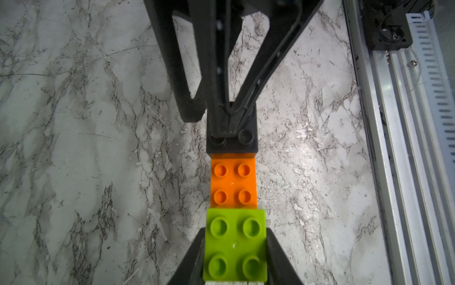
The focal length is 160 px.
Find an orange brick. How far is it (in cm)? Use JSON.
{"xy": [233, 180], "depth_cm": 9.9}
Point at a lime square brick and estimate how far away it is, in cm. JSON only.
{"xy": [234, 257], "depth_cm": 7.7}
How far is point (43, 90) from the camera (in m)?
0.25
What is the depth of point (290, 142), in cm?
23.7
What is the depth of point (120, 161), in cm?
22.5
